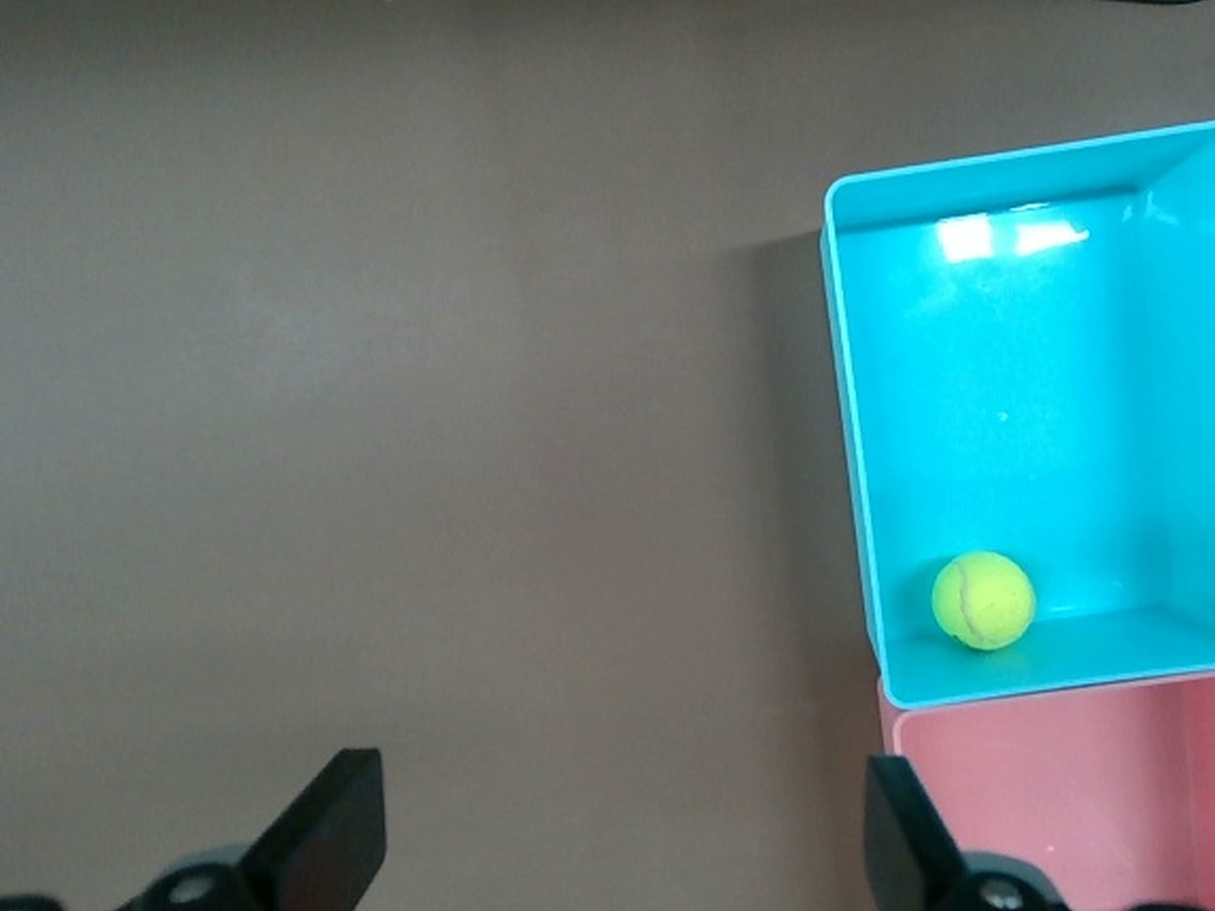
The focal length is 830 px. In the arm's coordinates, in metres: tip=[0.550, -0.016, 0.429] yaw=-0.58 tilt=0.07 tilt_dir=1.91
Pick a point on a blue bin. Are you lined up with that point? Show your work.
Blue bin: pixel (854, 419)
Where the gripper would land: (695, 512)
Error right in the picture ≈ 0.098 m
Error up in the picture ≈ 0.066 m
Picture right, in the arm's axes = (cos(yaw), sin(yaw)) = (cos(-0.58), sin(-0.58)) = (0.836, -0.548)
Picture up, in the arm's axes = (-sin(yaw), cos(yaw)) = (0.548, 0.836)
Move = error right · picture right + error up · picture up = 0.098 · (0.836, -0.548) + 0.066 · (0.548, 0.836) = (0.118, 0.001) m
New position = tip + move = (0.550, -0.016) + (0.118, 0.001) = (0.668, -0.015) m
Length of the move = √(0.118² + 0.001²) = 0.118 m
Lined up (within 0.02 m)? 0.118 ≥ 0.02, so no
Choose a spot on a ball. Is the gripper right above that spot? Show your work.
Ball: pixel (984, 602)
Where the gripper would land: (695, 512)
Error right in the picture ≈ 0.190 m
Error up in the picture ≈ -0.054 m
Picture right, in the arm's axes = (cos(yaw), sin(yaw)) = (cos(-0.58), sin(-0.58)) = (0.836, -0.548)
Picture up, in the arm's axes = (-sin(yaw), cos(yaw)) = (0.548, 0.836)
Move = error right · picture right + error up · picture up = 0.190 · (0.836, -0.548) + (-0.054) · (0.548, 0.836) = (0.129, -0.149) m
New position = tip + move = (0.550, -0.016) + (0.129, -0.149) = (0.679, -0.165) m
Length of the move = √(0.129² + (-0.149)²) = 0.197 m
Lined up (within 0.02 m)? 0.197 ≥ 0.02, so no
